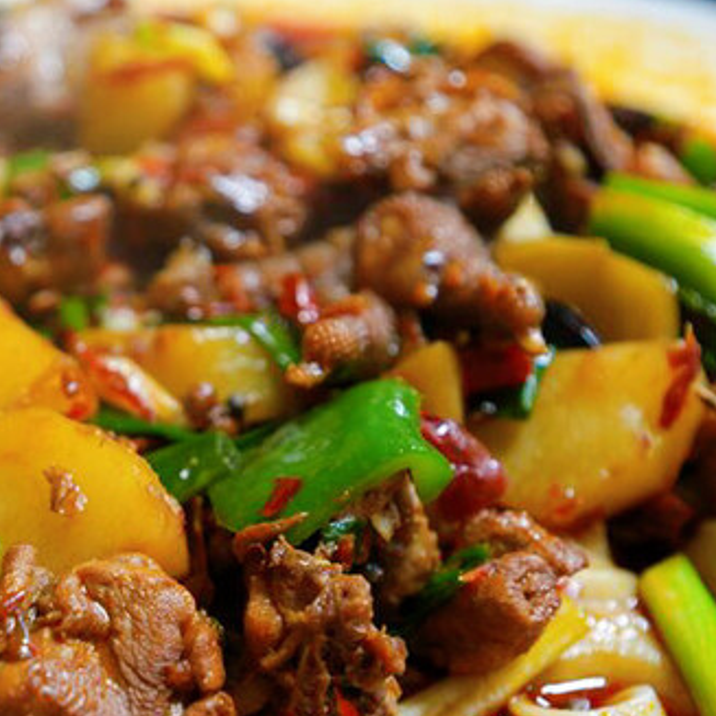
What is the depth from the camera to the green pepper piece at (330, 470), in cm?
27.8
